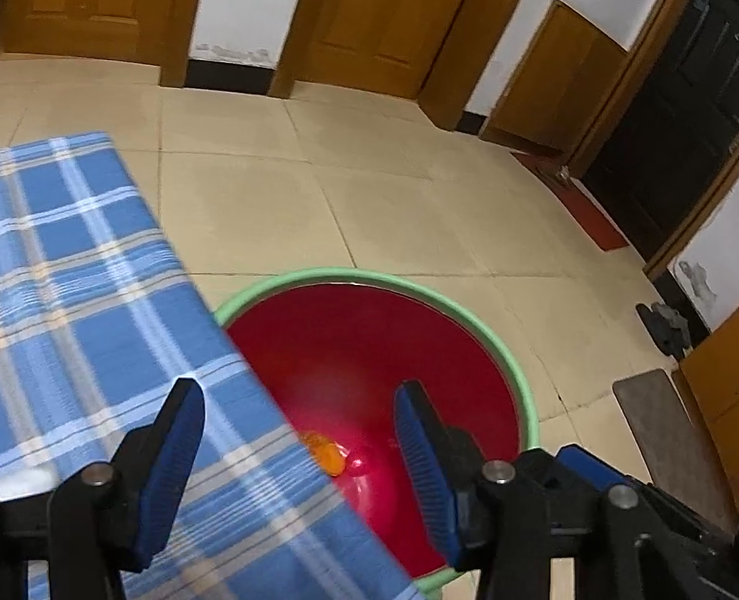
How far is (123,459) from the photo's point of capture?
0.076 meters

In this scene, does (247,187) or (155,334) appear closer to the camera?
(155,334)

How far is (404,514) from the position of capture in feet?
1.394

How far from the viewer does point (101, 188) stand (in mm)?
260

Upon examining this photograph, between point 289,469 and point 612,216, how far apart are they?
271.5cm

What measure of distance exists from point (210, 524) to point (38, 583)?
8.4 cm

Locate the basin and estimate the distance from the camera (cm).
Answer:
[514, 368], 31.8 cm

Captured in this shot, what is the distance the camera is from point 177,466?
0.293ft

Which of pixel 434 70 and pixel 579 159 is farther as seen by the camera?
pixel 579 159

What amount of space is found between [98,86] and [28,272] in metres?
1.543

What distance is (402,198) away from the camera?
58.33 inches

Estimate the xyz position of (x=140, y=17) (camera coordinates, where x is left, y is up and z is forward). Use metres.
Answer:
(0.884, 1.143, 1.320)

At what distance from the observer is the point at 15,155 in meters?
0.243

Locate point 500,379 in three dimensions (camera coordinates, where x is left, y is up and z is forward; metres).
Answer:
(-0.103, -0.062, 0.328)

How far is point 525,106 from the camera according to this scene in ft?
6.996

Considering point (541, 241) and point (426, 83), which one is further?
point (426, 83)

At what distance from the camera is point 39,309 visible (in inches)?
7.41

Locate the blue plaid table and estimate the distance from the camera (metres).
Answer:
(60, 261), 0.212 metres

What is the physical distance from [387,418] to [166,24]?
5.659 ft
